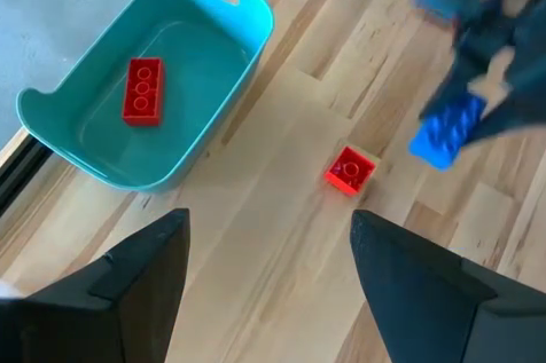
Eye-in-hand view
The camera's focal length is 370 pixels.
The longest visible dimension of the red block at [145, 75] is 6.8 cm.
